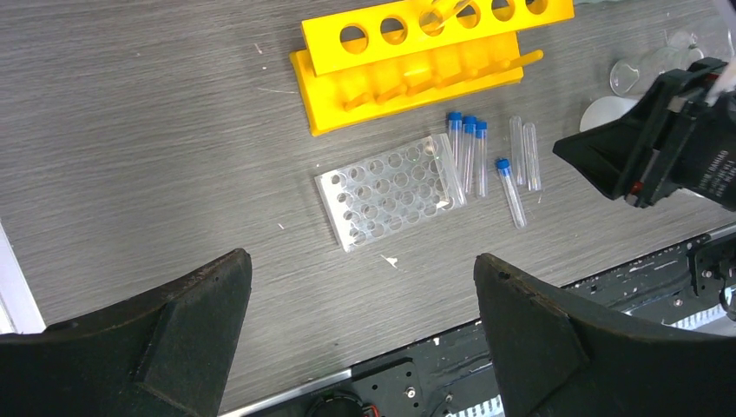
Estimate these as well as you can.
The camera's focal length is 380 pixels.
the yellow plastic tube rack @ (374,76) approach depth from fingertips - 24.7 centimeters
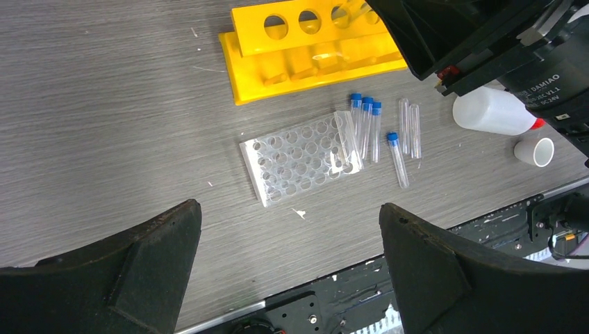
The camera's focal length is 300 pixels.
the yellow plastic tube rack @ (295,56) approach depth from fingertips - 23.7 centimeters
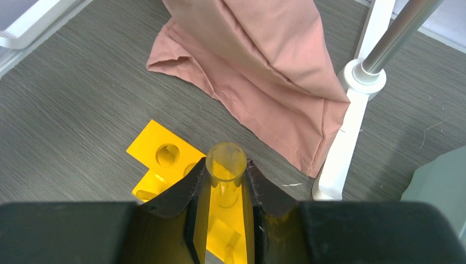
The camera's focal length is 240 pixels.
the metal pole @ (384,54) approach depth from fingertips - 16.0 centimeters
